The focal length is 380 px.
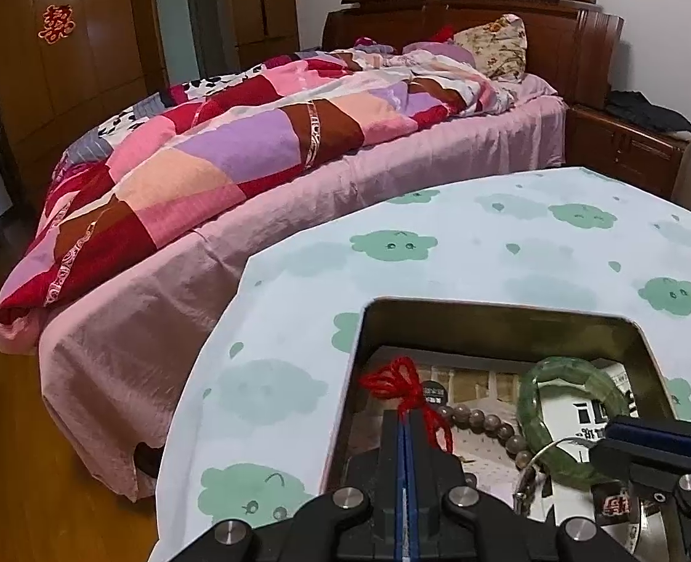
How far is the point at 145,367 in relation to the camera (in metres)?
0.65

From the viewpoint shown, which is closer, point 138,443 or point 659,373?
point 659,373

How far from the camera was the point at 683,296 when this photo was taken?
215mm

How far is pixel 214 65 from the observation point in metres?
2.99

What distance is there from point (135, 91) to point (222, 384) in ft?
10.28

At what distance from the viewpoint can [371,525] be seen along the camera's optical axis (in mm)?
68

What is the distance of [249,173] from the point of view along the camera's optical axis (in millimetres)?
755

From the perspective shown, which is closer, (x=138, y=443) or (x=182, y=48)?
(x=138, y=443)

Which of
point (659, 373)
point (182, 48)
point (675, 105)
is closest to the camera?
point (659, 373)

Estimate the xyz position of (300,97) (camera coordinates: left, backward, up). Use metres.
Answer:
(0.141, -0.985, 0.520)

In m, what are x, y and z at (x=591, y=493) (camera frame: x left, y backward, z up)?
(-0.113, -0.129, -0.098)

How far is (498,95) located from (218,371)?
4.337 feet

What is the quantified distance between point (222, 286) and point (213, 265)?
45 mm

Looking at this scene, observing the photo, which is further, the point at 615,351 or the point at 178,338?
the point at 178,338

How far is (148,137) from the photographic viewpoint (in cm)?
84.7

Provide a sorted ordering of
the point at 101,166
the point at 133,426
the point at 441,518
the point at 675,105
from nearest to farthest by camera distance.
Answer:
the point at 441,518 → the point at 133,426 → the point at 101,166 → the point at 675,105

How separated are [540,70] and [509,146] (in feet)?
2.21

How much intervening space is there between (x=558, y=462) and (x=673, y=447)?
5.8cm

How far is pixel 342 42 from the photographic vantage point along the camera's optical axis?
2.31 metres

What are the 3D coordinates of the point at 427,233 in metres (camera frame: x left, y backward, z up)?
(-0.067, -0.307, 0.039)

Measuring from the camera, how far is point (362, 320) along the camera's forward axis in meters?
0.18

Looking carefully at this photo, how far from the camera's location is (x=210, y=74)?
3.13 m

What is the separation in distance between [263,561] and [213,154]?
787 mm
